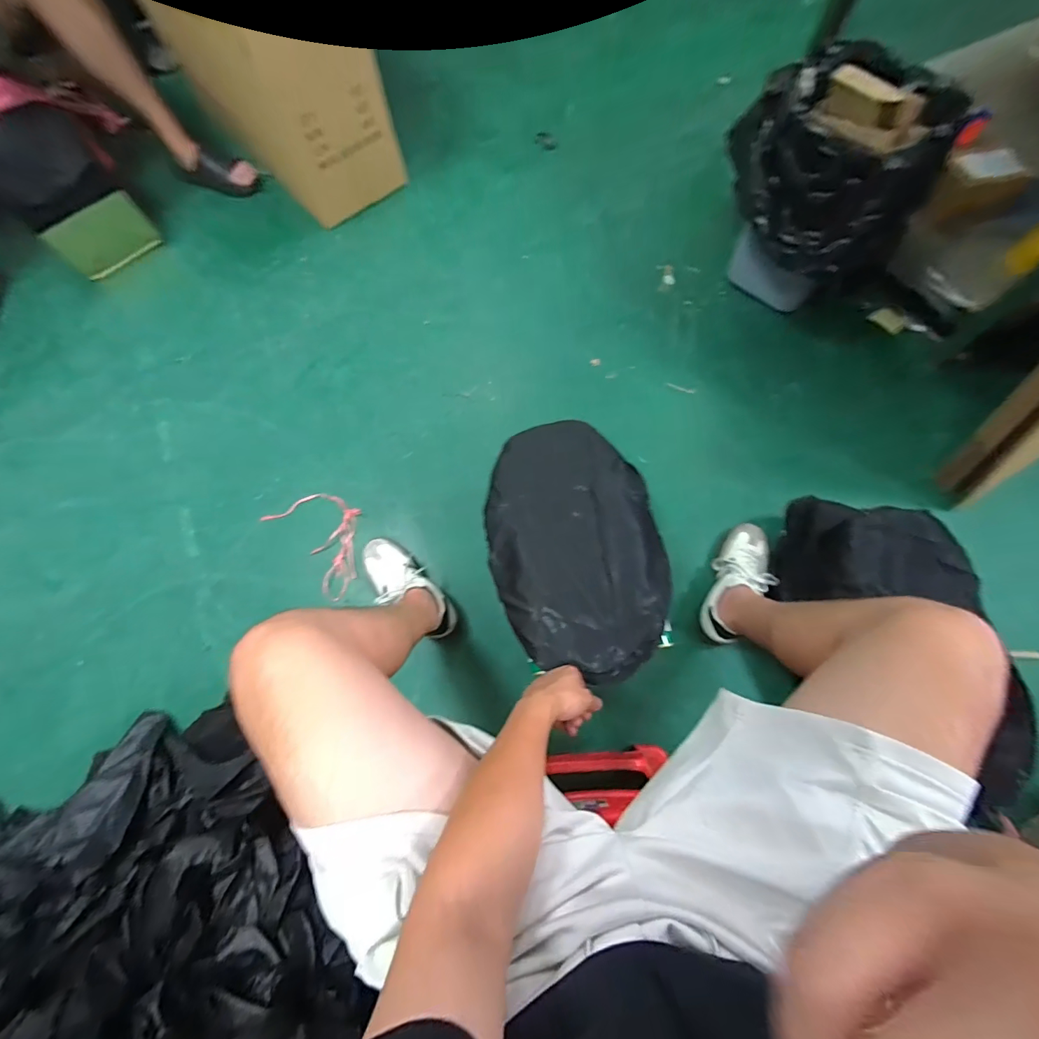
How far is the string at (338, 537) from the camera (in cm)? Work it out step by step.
Edges: (265, 515), (340, 600)
True size ≈ 26.3 cm
Size in pixels = √((340 - 265)² + (600 - 515)²) = 113 px
Focal length ≈ 440 px
Depth = focal length × true size / size in pixels = 440 × 26.3 / 113 = 102.4 cm
